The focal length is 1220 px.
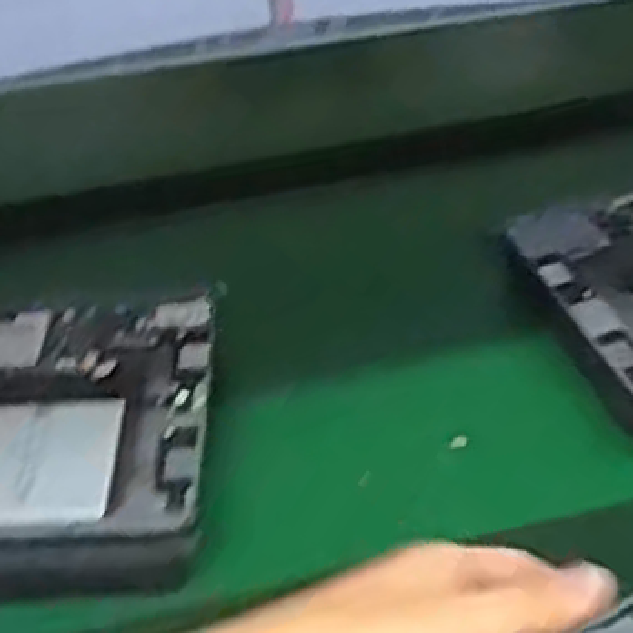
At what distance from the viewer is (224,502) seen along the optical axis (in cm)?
55.8

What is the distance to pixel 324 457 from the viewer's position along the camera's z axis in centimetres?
58.5

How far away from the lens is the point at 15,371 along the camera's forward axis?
0.622 meters

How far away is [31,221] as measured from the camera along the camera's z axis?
76.1cm

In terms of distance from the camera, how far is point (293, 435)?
1.933ft

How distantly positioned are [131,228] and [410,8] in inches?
8.63

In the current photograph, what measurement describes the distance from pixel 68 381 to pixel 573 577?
0.293 meters

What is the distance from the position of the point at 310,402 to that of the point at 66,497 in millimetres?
125

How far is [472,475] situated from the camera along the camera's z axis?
0.586 metres

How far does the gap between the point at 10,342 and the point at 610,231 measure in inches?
12.97

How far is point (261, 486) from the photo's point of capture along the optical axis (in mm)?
568

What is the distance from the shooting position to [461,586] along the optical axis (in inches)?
16.08

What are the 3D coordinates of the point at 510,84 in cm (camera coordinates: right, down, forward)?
(18.7, -22.4, 116.3)

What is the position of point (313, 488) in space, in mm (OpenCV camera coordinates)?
(-1, 78, 574)

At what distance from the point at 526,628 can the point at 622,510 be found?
0.176 m

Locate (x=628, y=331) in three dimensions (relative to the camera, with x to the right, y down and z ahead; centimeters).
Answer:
(15.5, 0.7, 60.9)

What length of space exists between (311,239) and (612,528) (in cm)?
27.7

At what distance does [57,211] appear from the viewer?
77.4cm
